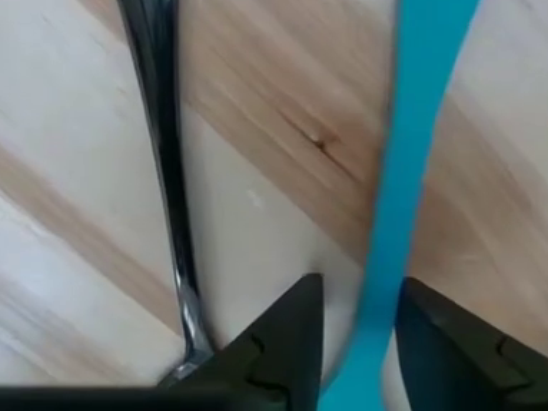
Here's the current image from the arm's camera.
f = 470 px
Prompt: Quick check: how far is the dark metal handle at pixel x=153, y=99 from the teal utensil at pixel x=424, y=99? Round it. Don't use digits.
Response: six centimetres

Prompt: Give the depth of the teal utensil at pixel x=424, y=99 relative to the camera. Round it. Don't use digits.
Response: nine centimetres

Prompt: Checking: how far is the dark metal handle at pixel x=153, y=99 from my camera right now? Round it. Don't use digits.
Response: ten centimetres

